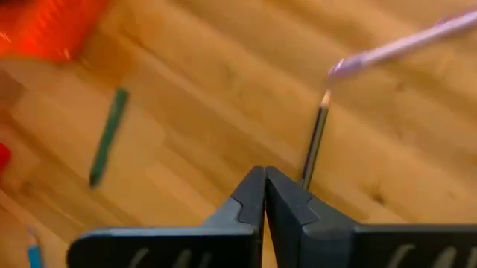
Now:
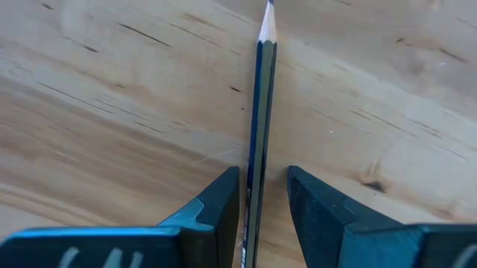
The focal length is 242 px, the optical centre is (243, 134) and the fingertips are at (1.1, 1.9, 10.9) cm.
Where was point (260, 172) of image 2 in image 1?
[311, 176]
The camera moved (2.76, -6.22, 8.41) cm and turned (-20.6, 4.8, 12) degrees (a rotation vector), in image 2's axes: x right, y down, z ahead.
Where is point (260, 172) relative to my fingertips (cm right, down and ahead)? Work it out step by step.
Match in image 1: (311, 176)
Lens distortion: small
Without the rotation = (311, 176) rotated by (20.6, -4.8, -12) degrees = (288, 76)
Shift in y = 76 − 172 = -96 px
Pixels from centre = 76 − 134 = -58 px
Depth = (focal length × move down − pixels from centre × move ahead) / shift = (242 × (-6.22) − (-58) × 8.41) / (-96) = (-1505.24 − (-487.78)) / (-96) = -1017.46 / (-96) = 10.6 cm
Right of the camera = (x − centre x) × depth / focal length = (260 − 243) × 10.6 / 242 = 0.7 cm
Down from the camera = (y − centre y) × depth / focal length = (172 − 134) × 10.6 / 242 = 1.7 cm
From the fingertips = (right, down, depth) − fingertips = (0.7, 1.7, 10.6) − (1.1, 1.9, 10.9) = (-0.4, -0.2, -0.3) cm
Is that point where the fingertips would close? yes
